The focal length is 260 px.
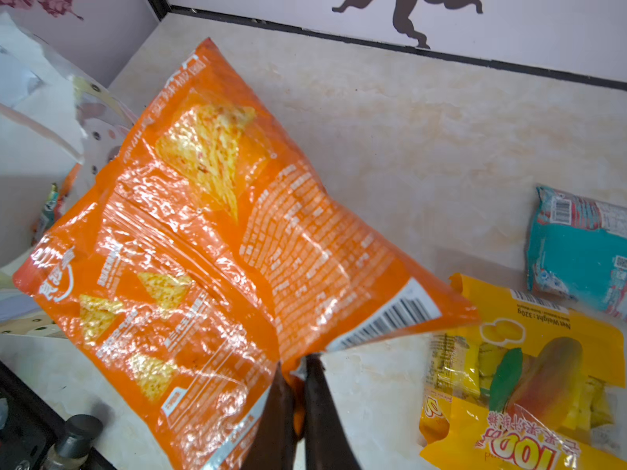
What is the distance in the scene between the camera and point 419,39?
48.5 cm

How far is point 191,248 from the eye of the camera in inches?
4.15

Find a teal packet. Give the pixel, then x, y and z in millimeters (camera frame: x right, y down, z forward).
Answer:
[604, 251], at (316, 16, 309)

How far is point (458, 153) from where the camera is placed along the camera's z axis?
0.397 m

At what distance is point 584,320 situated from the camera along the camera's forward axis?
260 mm

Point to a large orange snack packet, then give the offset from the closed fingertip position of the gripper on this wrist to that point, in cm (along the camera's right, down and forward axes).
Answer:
(218, 243), offset (-3.1, -4.3, 0.5)

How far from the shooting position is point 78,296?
0.116m

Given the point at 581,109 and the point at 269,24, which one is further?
the point at 269,24

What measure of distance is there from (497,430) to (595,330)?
12.2 centimetres

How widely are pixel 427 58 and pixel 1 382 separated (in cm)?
80.0

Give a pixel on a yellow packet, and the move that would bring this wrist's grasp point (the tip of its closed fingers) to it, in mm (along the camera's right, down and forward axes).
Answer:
[523, 367], offset (191, 62, 153)

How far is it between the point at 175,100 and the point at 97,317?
0.096 m

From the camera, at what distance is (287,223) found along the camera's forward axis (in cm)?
8.2

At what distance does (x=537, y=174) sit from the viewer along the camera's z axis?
376mm

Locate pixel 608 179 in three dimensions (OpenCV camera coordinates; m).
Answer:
(0.382, -0.068, 0.364)

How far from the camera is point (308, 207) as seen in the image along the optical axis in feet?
0.266

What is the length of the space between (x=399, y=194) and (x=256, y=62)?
0.377 meters

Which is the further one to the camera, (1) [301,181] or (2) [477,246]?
(2) [477,246]

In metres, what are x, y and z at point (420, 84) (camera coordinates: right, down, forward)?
(0.178, -0.238, 0.446)

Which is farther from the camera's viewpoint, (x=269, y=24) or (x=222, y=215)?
(x=269, y=24)
